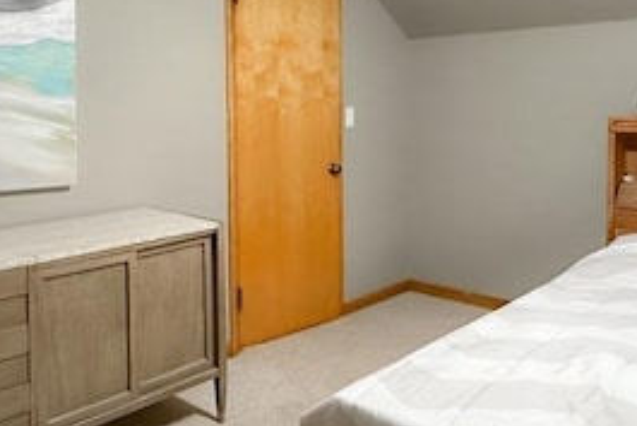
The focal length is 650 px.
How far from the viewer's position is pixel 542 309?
215cm

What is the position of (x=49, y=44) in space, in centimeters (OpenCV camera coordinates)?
(-105, -66, 244)

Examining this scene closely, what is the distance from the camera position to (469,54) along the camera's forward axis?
3.98m

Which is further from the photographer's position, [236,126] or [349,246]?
[349,246]

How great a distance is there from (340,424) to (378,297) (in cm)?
265

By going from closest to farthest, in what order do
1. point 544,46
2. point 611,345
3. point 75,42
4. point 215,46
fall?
point 611,345 < point 75,42 < point 215,46 < point 544,46

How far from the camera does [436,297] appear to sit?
4328 millimetres

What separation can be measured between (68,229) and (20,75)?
0.61 m

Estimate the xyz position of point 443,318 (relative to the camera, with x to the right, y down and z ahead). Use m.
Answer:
(0.71, 0.59, 3.93)

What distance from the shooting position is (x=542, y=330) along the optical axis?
1.95 metres

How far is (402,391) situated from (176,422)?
4.49 ft

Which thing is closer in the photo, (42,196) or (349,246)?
(42,196)

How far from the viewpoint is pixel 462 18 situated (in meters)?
3.85

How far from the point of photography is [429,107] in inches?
166

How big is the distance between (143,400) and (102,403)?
17 centimetres

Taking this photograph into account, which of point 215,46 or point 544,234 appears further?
point 544,234

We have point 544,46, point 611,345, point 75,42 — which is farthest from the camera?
point 544,46

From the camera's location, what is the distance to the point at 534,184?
150 inches

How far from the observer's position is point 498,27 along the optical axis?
3.81m

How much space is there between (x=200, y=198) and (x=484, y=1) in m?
1.95

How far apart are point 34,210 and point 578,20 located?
2886 millimetres

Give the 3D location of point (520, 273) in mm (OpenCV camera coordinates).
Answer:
(1167, 328, 3958)

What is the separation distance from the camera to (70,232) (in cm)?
237
